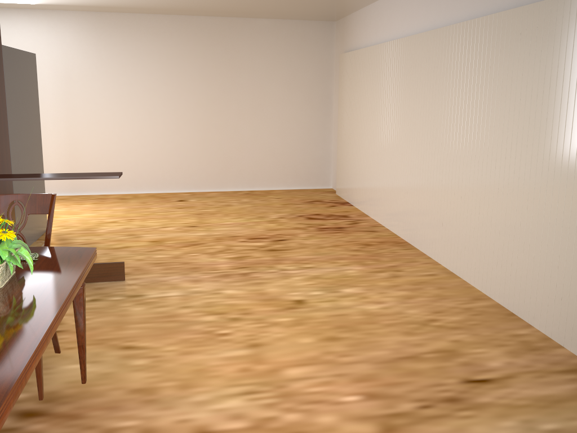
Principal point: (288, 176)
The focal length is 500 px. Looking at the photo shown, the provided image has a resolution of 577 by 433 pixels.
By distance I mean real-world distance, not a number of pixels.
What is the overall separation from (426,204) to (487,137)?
1.07 metres

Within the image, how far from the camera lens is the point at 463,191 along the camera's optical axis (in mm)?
3813

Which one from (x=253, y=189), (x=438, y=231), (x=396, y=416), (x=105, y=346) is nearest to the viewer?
(x=396, y=416)

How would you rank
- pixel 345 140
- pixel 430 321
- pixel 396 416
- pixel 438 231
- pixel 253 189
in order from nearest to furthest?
1. pixel 396 416
2. pixel 430 321
3. pixel 438 231
4. pixel 345 140
5. pixel 253 189

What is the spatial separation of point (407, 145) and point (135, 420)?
3462 mm

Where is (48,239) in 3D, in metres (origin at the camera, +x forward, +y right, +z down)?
(2.17, -1.05, 0.28)

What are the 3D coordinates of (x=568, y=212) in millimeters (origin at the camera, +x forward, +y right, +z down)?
(2754, 1550, 200)

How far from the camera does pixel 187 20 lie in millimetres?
6823

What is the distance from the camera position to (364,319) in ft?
10.3

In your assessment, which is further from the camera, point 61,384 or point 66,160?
point 66,160

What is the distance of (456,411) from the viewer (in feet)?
7.31

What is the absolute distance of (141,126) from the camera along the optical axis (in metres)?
6.93

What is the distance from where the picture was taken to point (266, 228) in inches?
207

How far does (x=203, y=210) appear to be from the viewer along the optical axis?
6.06m

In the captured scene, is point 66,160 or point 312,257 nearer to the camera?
point 312,257

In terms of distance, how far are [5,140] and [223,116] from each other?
3.46 meters

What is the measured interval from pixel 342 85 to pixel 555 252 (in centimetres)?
430

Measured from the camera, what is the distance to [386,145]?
527 cm

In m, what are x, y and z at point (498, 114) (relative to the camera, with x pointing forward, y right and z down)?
(3.35, 1.42, -0.42)

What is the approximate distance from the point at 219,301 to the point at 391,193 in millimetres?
2447

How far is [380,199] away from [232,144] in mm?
2615

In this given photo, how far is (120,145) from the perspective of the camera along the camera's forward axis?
6.91 meters

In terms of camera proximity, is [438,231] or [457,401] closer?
[457,401]
